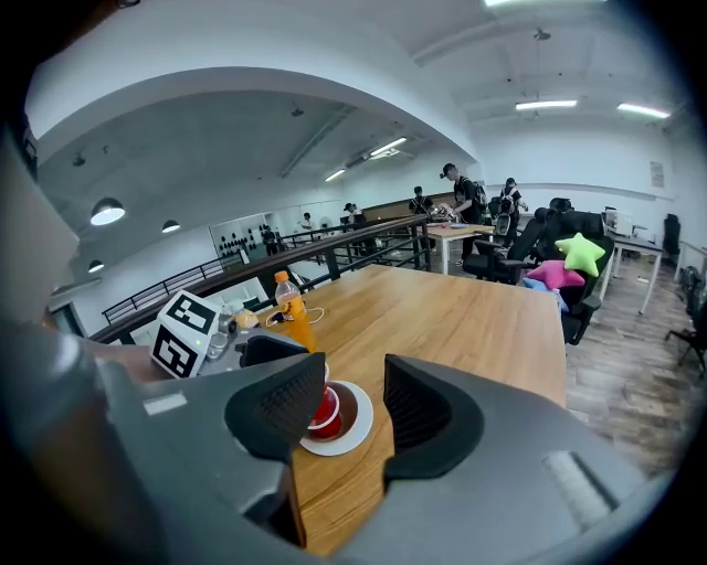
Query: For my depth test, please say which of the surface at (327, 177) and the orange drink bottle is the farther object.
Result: surface at (327, 177)
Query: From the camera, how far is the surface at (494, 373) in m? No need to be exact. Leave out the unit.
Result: 0.3
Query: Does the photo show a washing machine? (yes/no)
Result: no
